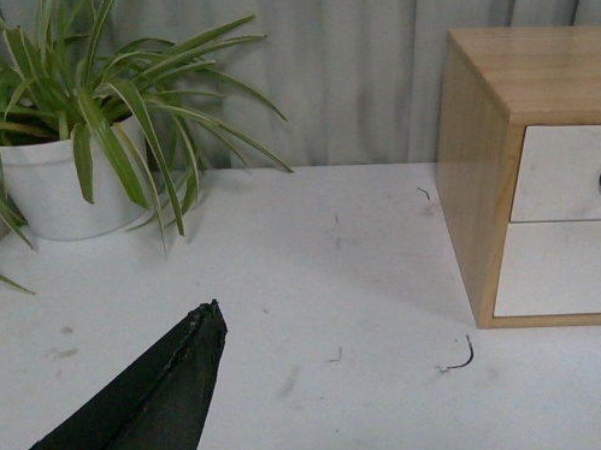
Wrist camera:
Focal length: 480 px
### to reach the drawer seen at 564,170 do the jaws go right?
yes

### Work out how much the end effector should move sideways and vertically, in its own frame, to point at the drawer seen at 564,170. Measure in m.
0.137 m right; 0.085 m down

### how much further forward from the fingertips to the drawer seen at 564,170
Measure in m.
0.224 m

